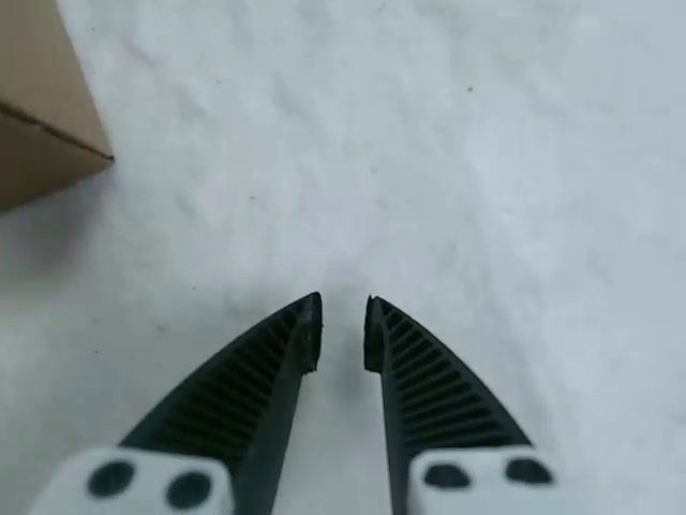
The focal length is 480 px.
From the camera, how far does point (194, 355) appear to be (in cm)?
18.5

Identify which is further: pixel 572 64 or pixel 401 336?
pixel 572 64

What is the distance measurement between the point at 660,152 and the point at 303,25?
15.8cm

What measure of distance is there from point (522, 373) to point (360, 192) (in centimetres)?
9.6

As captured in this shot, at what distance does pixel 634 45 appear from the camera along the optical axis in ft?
0.680

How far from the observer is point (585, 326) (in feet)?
0.635

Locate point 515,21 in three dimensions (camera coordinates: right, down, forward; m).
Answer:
(0.069, -0.100, 0.206)

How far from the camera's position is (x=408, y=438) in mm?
90

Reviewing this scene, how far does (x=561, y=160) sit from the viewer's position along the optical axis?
20.1 cm

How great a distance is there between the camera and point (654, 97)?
205 mm

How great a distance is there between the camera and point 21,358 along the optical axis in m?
0.184

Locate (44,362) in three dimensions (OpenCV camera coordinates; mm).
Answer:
(-117, 40, 184)

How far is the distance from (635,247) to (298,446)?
0.156 m

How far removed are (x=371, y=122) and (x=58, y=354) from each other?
0.152 meters

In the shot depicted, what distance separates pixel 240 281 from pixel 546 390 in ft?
0.417

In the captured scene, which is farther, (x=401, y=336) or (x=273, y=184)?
(x=273, y=184)

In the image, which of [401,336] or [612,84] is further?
[612,84]

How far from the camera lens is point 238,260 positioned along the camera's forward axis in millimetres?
190

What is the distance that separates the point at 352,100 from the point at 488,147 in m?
0.059

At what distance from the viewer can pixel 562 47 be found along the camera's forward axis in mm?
206

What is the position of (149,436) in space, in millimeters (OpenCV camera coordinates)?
(-36, 32, 87)
